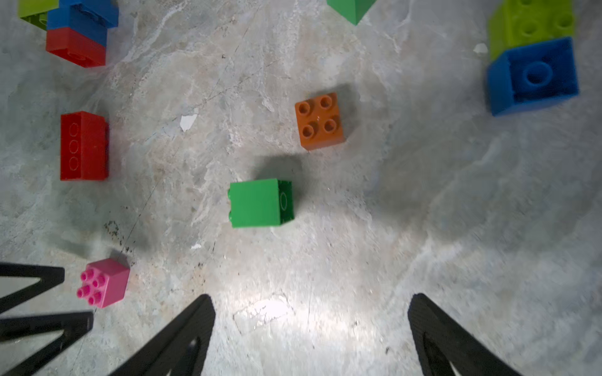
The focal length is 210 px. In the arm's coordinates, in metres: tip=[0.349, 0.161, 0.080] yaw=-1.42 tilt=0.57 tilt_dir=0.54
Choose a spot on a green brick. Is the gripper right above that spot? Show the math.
Green brick: pixel (260, 199)
Where the gripper would land: (330, 259)
Gap right in the picture ≈ -0.046 m
Gap up in the picture ≈ 0.044 m
Picture right, in the arm's axes = (cos(yaw), sin(yaw)) = (cos(-1.42), sin(-1.42)) = (0.150, -0.989)
Picture up, in the arm's axes = (-sin(yaw), cos(yaw)) = (0.989, 0.150)
Move = gap right × picture right + gap up × picture up = -0.046 × (0.150, -0.989) + 0.044 × (0.989, 0.150) = (0.037, 0.052) m
New position = tip + move = (0.349, 0.161) + (0.037, 0.052) = (0.386, 0.213) m
Length of the move = √(0.037² + 0.052²) = 0.064 m
Lined up (within 0.02 m)? 0.064 ≥ 0.02, so no
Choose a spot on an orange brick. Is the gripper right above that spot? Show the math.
Orange brick: pixel (318, 116)
Where the gripper would land: (330, 259)
Gap right in the picture ≈ -0.006 m
Gap up in the picture ≈ 0.102 m
Picture right, in the arm's axes = (cos(yaw), sin(yaw)) = (cos(-1.42), sin(-1.42)) = (0.150, -0.989)
Picture up, in the arm's axes = (-sin(yaw), cos(yaw)) = (0.989, 0.150)
Move = gap right × picture right + gap up × picture up = -0.006 × (0.150, -0.989) + 0.102 × (0.989, 0.150) = (0.100, 0.021) m
New position = tip + move = (0.349, 0.161) + (0.100, 0.021) = (0.449, 0.182) m
Length of the move = √(0.100² + 0.021²) = 0.102 m
Lined up (within 0.02 m)? 0.102 ≥ 0.02, so no
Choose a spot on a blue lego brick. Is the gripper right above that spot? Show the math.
Blue lego brick: pixel (531, 75)
Where the gripper would land: (330, 259)
Gap right in the picture ≈ 0.125 m
Gap up in the picture ≈ 0.117 m
Picture right, in the arm's axes = (cos(yaw), sin(yaw)) = (cos(-1.42), sin(-1.42)) = (0.150, -0.989)
Picture up, in the arm's axes = (-sin(yaw), cos(yaw)) = (0.989, 0.150)
Move = gap right × picture right + gap up × picture up = 0.125 × (0.150, -0.989) + 0.117 × (0.989, 0.150) = (0.134, -0.106) m
New position = tip + move = (0.349, 0.161) + (0.134, -0.106) = (0.483, 0.055) m
Length of the move = √(0.134² + (-0.106)²) = 0.171 m
Lined up (within 0.02 m)? 0.171 ≥ 0.02, so no
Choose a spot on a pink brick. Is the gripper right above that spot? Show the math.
Pink brick: pixel (105, 274)
Where the gripper would land: (330, 259)
Gap right in the picture ≈ -0.210 m
Gap up in the picture ≈ -0.024 m
Picture right, in the arm's axes = (cos(yaw), sin(yaw)) = (cos(-1.42), sin(-1.42)) = (0.150, -0.989)
Picture up, in the arm's axes = (-sin(yaw), cos(yaw)) = (0.989, 0.150)
Move = gap right × picture right + gap up × picture up = -0.210 × (0.150, -0.989) + (-0.024) × (0.989, 0.150) = (-0.055, 0.204) m
New position = tip + move = (0.349, 0.161) + (-0.055, 0.204) = (0.294, 0.365) m
Length of the move = √((-0.055)² + 0.204²) = 0.211 m
Lined up (within 0.02 m)? 0.211 ≥ 0.02, so no
